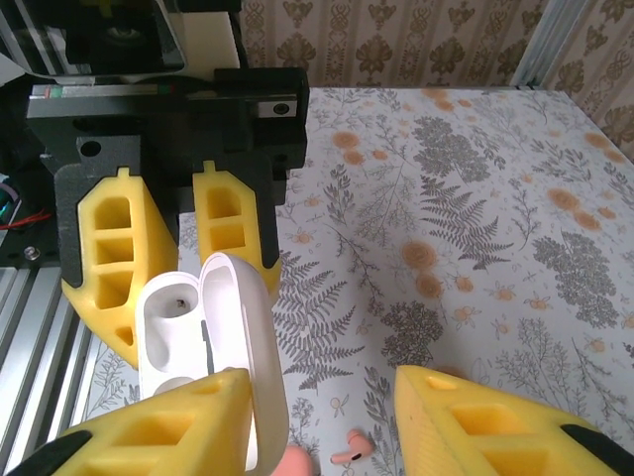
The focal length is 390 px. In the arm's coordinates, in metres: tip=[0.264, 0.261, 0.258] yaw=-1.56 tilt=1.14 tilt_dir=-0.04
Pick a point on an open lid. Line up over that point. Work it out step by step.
Open lid: pixel (253, 347)
Spot straight below the gripper: below the picture
Gap right in the picture ≈ -0.018 m
Gap up in the picture ≈ 0.008 m
Picture right, in the arm's axes = (cos(yaw), sin(yaw)) = (cos(-1.56), sin(-1.56)) = (0.011, -1.000)
Picture up, in the arm's axes = (-sin(yaw), cos(yaw)) = (1.000, 0.011)
Move = gap right × picture right + gap up × picture up = -0.018 × (0.011, -1.000) + 0.008 × (1.000, 0.011) = (0.008, 0.018) m
New position = tip + move = (0.264, 0.261) + (0.008, 0.018) = (0.272, 0.279) m
Distance to move = √(0.008² + 0.018²) = 0.01970 m
Lined up to begin with (within 0.02 m)? 0.01970 < 0.02, so yes
